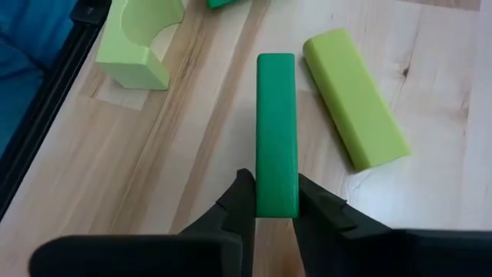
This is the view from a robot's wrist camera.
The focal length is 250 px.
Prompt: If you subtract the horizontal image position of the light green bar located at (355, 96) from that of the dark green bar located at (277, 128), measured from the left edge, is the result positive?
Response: No

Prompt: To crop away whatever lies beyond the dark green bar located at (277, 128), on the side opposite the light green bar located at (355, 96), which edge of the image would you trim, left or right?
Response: Left

